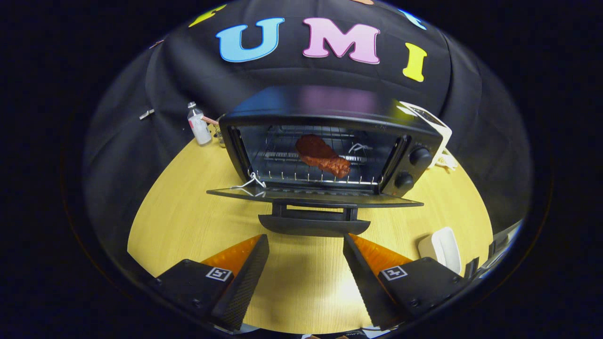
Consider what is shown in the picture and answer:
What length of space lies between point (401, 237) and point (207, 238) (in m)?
0.36

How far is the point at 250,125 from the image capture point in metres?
0.17

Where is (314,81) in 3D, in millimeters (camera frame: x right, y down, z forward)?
(36, -479, 563)

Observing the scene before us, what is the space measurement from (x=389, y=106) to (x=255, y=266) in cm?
30.5

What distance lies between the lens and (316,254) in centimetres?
22.1

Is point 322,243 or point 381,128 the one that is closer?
point 381,128

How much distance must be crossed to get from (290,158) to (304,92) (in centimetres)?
15.7

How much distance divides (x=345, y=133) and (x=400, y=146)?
222 millimetres

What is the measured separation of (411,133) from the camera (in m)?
0.16

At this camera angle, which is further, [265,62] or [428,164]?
[265,62]

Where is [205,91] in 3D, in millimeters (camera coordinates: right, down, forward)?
(-479, -461, 502)

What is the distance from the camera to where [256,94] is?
237mm

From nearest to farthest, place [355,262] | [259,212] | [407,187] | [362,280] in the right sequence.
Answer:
[362,280] → [355,262] → [407,187] → [259,212]

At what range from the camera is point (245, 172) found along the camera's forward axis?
0.24 metres

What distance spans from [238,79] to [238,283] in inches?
30.51

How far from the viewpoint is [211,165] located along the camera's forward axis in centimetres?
37.5

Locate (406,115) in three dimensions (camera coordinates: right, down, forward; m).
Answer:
(0.158, -0.109, 0.188)

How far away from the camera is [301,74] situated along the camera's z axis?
1.749 ft

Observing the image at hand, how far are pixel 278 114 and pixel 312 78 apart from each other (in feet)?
1.86

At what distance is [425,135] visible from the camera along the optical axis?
16.0cm

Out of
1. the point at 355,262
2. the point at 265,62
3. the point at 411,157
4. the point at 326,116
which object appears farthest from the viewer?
the point at 265,62

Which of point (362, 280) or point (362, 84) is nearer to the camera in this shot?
point (362, 280)

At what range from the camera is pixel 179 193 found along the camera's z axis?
305 mm
